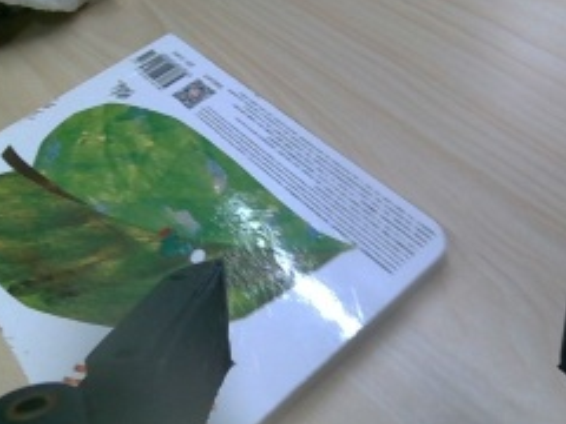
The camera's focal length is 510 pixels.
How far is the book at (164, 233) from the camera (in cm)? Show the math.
Actual span: about 12.7 cm
Endpoints: (21, 364), (289, 119)
Span in pixels = sqrt((289 - 21)^2 + (364 - 119)^2) = 363 px
Distance = focal length * actual span / span in pixels = 510 * 12.7 / 363 = 17.8 cm
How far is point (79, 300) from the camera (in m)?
0.17
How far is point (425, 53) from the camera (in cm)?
24.0
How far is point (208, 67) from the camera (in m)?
0.23
